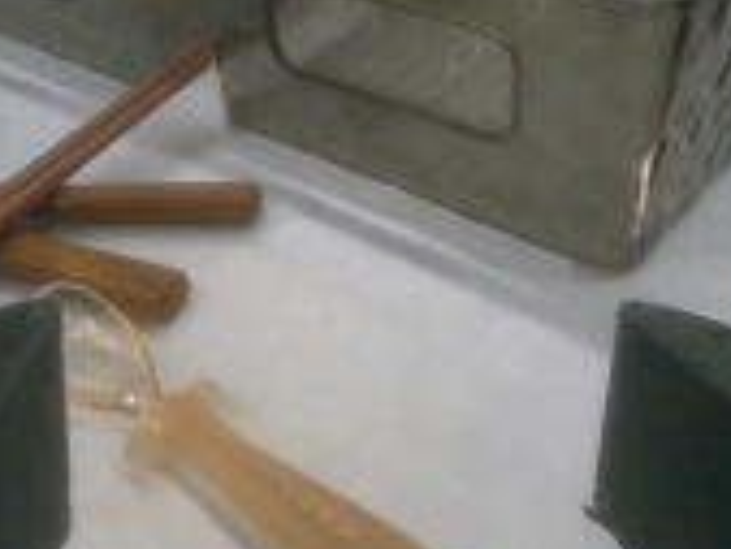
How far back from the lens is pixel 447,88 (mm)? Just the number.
304
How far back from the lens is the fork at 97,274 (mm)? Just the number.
254
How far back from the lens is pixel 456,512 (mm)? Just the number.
205
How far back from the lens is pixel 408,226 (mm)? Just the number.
278
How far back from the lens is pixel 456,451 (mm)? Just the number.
217
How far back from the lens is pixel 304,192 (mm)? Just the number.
294
